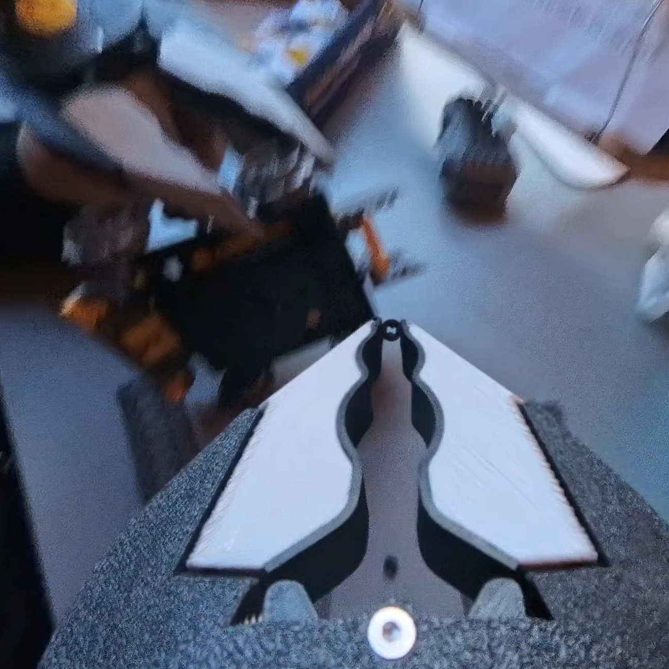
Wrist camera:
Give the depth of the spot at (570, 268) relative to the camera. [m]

0.302m

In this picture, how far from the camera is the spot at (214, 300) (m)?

0.236m

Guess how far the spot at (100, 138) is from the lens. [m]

0.203m

